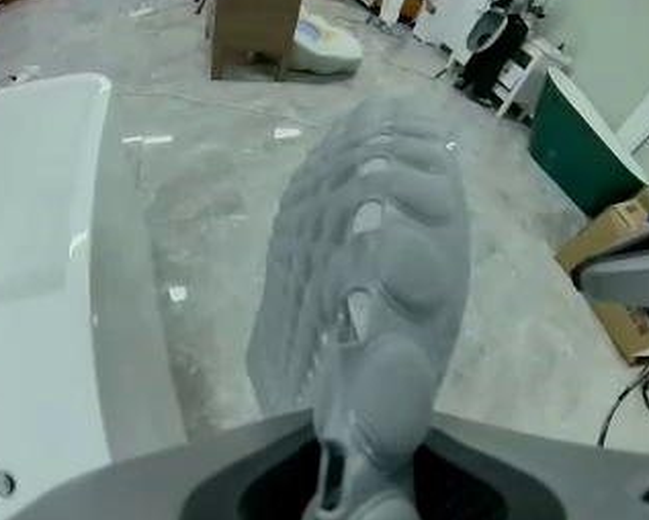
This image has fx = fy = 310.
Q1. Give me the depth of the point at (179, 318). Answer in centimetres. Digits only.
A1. 93

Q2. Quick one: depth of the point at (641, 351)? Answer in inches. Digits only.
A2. 44

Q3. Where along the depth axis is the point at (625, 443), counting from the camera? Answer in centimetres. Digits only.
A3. 93

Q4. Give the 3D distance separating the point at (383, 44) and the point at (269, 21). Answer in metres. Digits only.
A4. 2.05

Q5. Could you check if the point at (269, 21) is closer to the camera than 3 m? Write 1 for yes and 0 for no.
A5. 1

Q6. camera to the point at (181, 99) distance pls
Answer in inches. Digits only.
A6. 61

